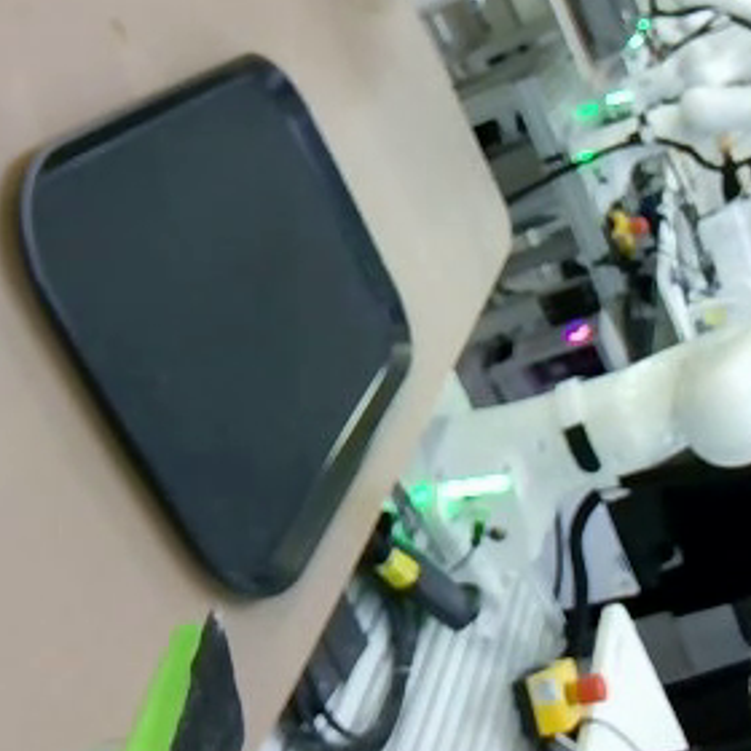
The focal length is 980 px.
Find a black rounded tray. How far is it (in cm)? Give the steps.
Location: (213, 309)
Endpoints: (126, 110), (331, 520)
Apparent span = √((331 - 126)² + (520 - 110)²) = 458 px
True span ≈ 26.6 cm
Depth = focal length × true span / apparent span = 980 × 26.6 / 458 = 56.9 cm
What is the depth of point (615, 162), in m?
2.428
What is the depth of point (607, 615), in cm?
129.4
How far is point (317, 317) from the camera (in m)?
0.661
